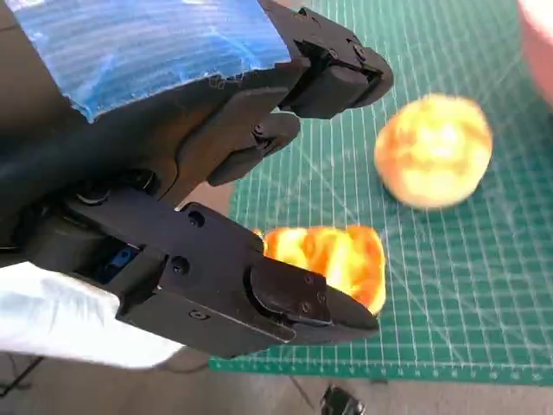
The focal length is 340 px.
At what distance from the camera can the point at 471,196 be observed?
23.6 centimetres

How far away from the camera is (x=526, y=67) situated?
0.266 m

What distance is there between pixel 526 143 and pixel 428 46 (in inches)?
5.42

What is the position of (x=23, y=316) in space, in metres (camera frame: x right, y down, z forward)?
(-0.324, 0.138, 0.431)

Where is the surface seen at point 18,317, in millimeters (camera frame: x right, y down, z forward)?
(-327, 137, 427)

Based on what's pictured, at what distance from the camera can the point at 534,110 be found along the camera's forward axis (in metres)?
0.247

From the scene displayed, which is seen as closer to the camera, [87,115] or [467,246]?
[87,115]

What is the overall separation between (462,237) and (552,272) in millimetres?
50

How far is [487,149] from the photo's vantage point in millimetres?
214

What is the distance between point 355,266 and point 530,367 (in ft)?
0.349

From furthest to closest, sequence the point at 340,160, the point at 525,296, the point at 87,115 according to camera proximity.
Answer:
the point at 340,160
the point at 525,296
the point at 87,115

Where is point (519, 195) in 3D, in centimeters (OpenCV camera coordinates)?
(16.3, -0.9, 22.3)

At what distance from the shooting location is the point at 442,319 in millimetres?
208

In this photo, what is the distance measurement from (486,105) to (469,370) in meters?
0.197

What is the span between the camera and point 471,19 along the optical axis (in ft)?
1.024

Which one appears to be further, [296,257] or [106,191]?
[296,257]

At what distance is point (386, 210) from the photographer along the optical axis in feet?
0.841

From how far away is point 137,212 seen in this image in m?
0.068

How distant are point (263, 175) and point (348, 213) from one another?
93mm

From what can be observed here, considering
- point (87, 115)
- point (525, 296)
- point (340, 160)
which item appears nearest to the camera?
point (87, 115)

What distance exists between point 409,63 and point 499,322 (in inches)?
9.32

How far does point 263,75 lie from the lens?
2.69 inches

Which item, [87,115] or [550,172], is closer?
[87,115]
